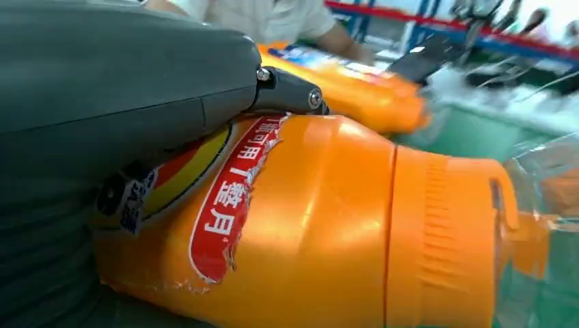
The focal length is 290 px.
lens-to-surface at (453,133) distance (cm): 54
